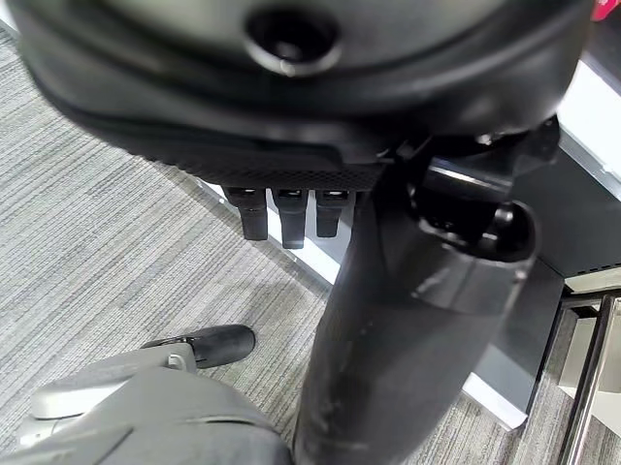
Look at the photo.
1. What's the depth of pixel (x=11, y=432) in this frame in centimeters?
Roughly 47 cm.
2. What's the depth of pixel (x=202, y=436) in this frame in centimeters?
Roughly 12 cm.
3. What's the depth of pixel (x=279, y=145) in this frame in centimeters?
Roughly 6 cm.
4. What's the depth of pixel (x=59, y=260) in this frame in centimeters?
Roughly 55 cm.
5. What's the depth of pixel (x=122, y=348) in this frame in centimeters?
Roughly 54 cm.
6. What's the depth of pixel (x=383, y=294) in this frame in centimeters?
Roughly 7 cm.
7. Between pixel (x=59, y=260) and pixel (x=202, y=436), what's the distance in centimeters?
Roughly 62 cm.
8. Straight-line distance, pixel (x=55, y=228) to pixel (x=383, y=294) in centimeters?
Roughly 72 cm.
